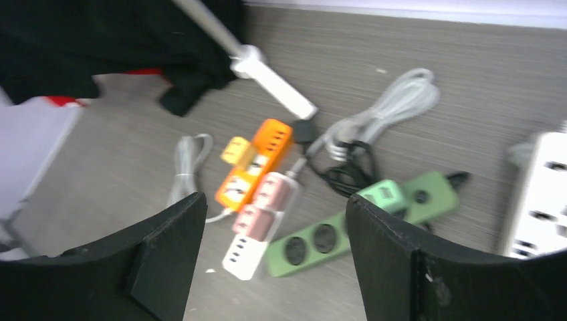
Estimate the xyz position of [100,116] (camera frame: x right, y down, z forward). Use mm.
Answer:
(-447, -120, 715)

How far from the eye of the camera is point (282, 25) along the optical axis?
0.577m

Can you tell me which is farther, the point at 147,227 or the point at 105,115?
the point at 105,115

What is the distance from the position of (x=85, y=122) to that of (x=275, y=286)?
2.127 ft

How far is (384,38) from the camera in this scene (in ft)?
1.569

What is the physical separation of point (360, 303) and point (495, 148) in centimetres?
26.1

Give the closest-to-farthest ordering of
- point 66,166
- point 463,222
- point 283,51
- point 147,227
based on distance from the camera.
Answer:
point 147,227 < point 463,222 < point 283,51 < point 66,166

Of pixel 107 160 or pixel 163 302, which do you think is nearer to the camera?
pixel 163 302

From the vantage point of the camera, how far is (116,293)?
0.228ft

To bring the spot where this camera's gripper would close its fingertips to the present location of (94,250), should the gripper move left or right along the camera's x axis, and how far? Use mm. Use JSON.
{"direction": "left", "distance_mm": 45}

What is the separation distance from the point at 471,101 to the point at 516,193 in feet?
0.435

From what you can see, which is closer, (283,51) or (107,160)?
(283,51)

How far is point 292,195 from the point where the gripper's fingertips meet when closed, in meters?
0.276

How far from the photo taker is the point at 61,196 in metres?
0.671

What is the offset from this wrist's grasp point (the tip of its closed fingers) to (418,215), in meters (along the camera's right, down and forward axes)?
(0.156, 0.039, 0.168)

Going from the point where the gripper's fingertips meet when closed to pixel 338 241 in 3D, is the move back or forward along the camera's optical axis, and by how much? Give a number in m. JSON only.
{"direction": "forward", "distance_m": 0.208}

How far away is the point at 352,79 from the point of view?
1.558 ft

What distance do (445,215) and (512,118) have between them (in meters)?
0.153

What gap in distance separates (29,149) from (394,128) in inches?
35.45

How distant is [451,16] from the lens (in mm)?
444

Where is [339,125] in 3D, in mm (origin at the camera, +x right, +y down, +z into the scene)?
(88, -56, 422)

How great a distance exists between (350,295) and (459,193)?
0.191 meters

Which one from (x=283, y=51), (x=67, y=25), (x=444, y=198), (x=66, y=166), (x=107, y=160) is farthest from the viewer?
(x=66, y=166)

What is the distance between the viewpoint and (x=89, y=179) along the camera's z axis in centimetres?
65.2

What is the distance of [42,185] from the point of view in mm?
716

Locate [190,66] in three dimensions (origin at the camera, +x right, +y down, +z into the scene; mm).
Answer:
(-178, -193, 571)

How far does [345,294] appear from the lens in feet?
1.231
